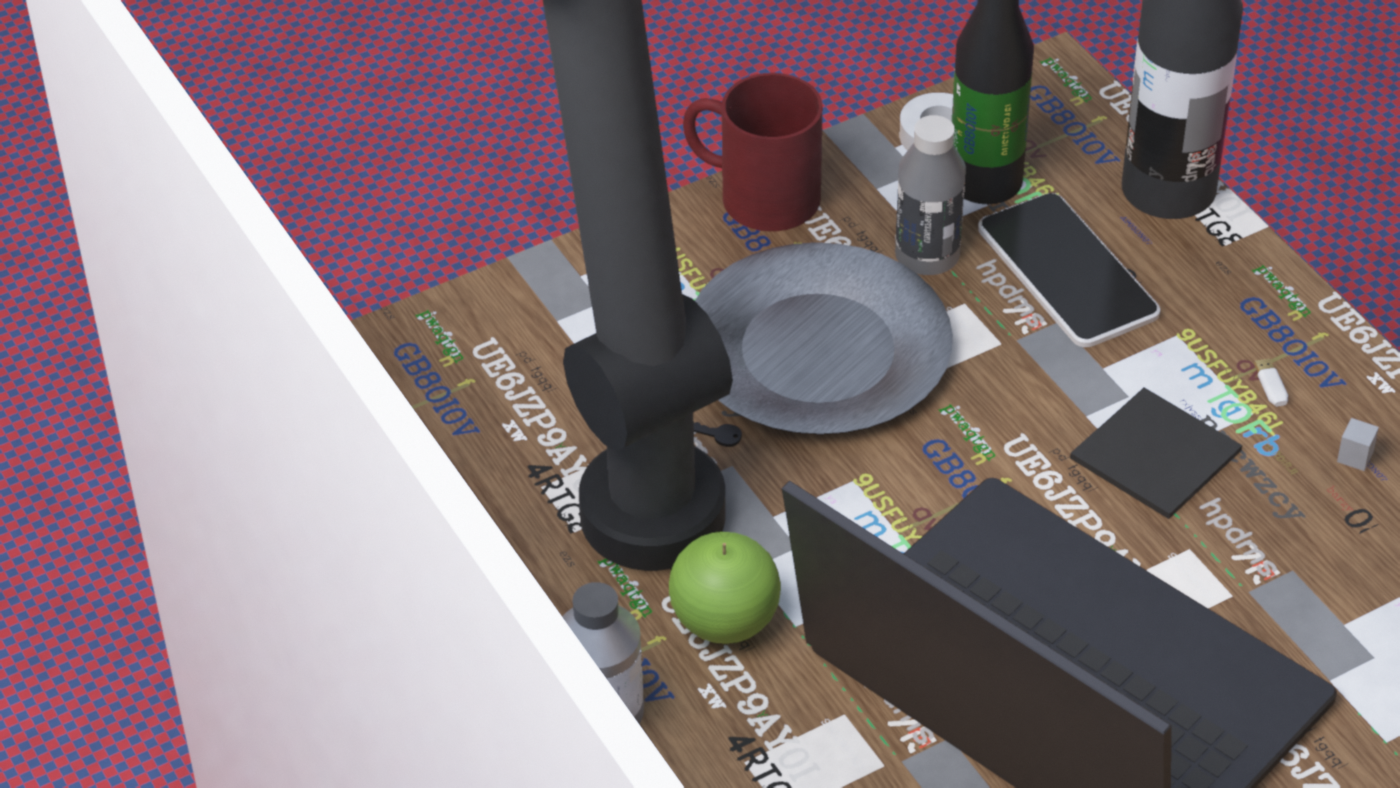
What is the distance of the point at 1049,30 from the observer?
3994 mm

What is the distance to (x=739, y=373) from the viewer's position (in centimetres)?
235.2

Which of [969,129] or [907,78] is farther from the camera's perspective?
[907,78]

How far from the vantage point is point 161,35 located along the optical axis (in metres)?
4.011

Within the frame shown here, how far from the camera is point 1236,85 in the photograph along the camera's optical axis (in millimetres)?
3916

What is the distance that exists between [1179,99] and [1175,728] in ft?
1.735

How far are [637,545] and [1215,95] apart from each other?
0.580 metres

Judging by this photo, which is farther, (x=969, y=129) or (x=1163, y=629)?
(x=969, y=129)

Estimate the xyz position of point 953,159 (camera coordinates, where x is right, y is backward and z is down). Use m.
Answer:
(0.192, -2.368, -0.177)

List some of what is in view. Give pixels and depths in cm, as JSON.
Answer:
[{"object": "plug", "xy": [1271, 382], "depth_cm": 233.8}, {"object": "block", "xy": [1357, 444], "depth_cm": 227.1}]

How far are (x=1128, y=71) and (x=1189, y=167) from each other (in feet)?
5.014

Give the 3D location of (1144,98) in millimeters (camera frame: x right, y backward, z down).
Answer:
(342, -2405, -227)

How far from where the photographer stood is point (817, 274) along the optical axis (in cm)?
242.2

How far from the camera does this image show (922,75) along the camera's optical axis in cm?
393.7

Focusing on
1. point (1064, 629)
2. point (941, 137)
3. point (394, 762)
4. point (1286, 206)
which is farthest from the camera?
point (1286, 206)

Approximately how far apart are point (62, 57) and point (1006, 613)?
0.745 metres

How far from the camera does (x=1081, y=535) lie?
2231mm

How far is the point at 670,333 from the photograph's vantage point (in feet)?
6.904
